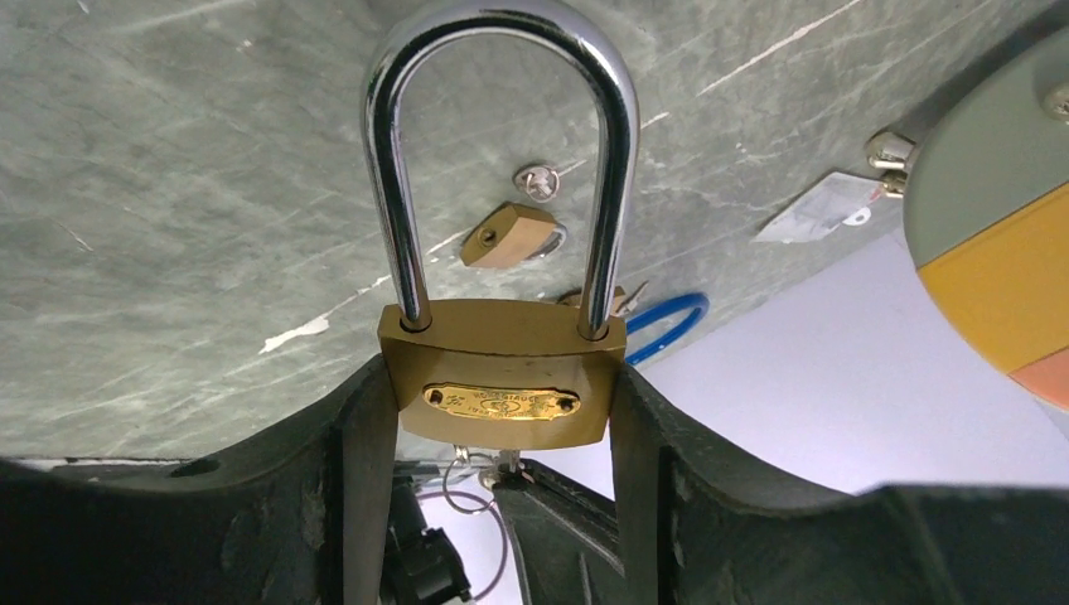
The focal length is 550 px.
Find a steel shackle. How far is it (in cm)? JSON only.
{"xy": [559, 32], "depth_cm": 7.6}
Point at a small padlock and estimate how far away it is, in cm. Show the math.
Position in the image: (517, 233)
Opposite edges: (481, 268), (546, 211)
Apparent size = sqrt((546 - 481)^2 + (268 - 211)^2) = 86 px
True size ≈ 4.0 cm
Distance = focal length * true size / apparent size = 550 * 4.0 / 86 = 25.6 cm
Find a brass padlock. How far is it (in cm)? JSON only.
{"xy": [502, 368], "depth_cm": 12.2}
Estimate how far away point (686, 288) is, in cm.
50.7
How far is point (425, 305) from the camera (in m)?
0.123
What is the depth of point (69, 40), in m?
0.111
